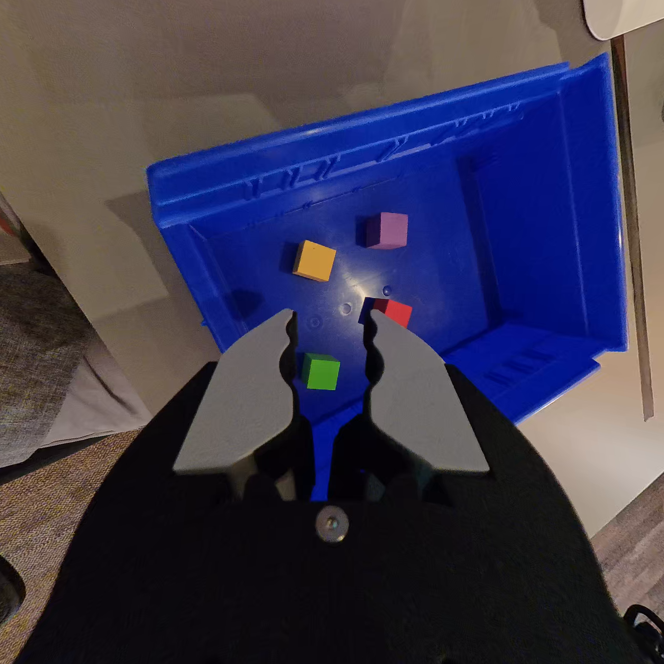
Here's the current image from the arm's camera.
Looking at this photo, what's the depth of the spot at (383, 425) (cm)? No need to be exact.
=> The spot at (383, 425) sits about 7 centimeters away.
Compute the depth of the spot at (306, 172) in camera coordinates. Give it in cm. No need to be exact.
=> It's 16 centimeters away.
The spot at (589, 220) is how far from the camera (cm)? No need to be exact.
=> Around 22 centimeters.
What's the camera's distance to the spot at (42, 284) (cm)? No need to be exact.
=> Estimated at 29 centimeters.
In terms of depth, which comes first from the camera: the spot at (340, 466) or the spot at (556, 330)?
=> the spot at (340, 466)
